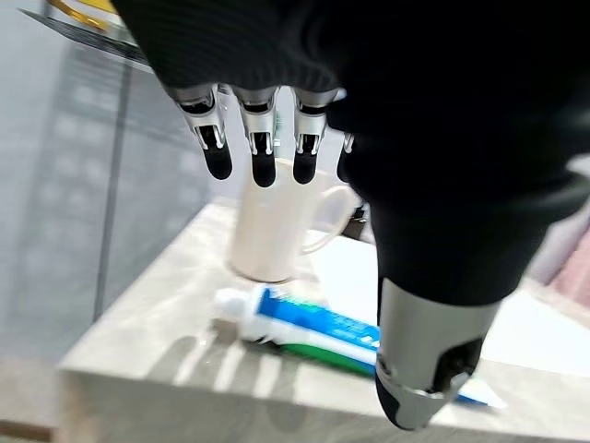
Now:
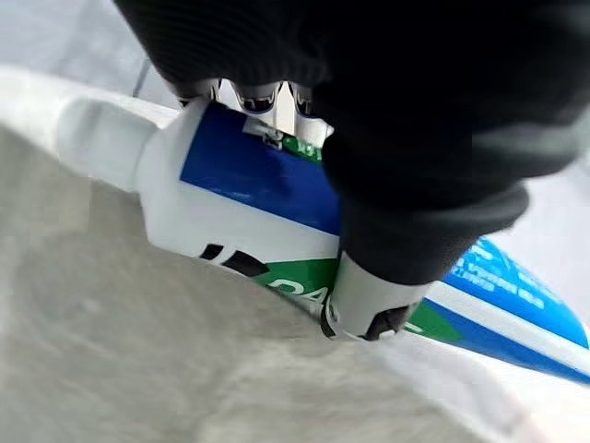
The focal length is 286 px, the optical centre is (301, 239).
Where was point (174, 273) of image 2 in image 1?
[272, 418]
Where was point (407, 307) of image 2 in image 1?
on the gripper
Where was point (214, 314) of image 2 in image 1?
[301, 429]
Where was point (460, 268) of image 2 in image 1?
hidden
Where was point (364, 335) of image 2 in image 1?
on the gripper
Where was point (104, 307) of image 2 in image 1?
out of view
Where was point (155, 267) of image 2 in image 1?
[260, 419]
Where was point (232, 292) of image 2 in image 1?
[307, 414]
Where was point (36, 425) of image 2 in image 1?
out of view
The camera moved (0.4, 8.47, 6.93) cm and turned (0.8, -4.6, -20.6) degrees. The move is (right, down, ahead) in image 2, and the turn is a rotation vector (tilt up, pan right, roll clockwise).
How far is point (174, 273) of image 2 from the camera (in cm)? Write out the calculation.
In image 1: (272, 418)
Lens distortion: small
Without the rotation = (272, 418) rotated by (-0.8, 4.6, 20.6) degrees = (233, 403)
Shift in y = 403 - 273 = 130 px
Pixels from centre = 403 - 239 = 164 px
Depth = (focal length * move down - pixels from centre * move ahead) / shift = (286 * 8.47 - 164 * 6.93) / 130 = (2422.42 - 1136.52) / 130 = 1285.9 / 130 = 9.9 cm
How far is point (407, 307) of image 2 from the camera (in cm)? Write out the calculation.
In image 1: it moves with the camera, so can't triangulate
Estimated depth ~ 8.3 cm
